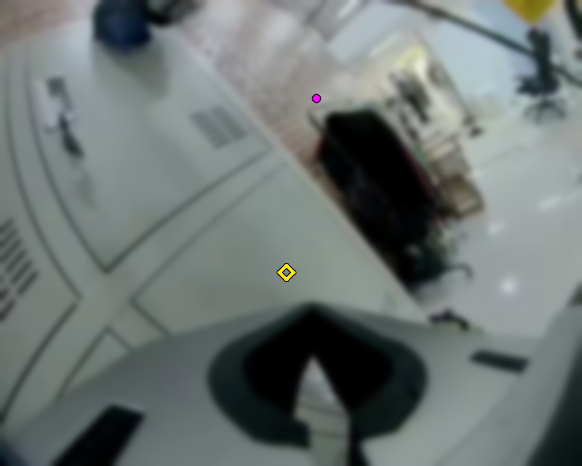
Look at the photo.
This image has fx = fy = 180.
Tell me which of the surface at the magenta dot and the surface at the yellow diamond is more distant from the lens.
The surface at the magenta dot.

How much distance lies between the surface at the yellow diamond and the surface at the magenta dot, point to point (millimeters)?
About 1848 mm.

